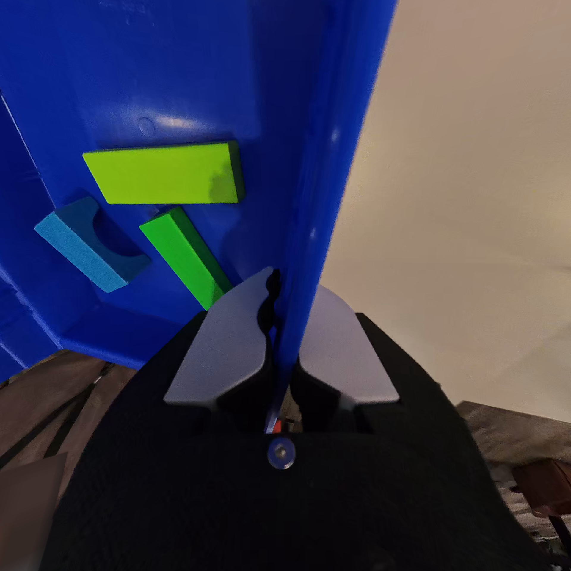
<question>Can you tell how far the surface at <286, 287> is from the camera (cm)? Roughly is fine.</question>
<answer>9 centimetres</answer>
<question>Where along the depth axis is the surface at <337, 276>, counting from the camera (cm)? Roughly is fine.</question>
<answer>31 centimetres</answer>
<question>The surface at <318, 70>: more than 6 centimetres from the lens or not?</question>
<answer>Yes</answer>
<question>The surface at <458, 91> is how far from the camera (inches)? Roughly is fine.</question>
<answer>7 inches</answer>
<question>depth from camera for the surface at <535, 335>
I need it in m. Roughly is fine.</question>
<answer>0.34 metres</answer>
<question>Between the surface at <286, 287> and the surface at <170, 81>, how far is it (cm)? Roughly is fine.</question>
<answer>12 centimetres</answer>
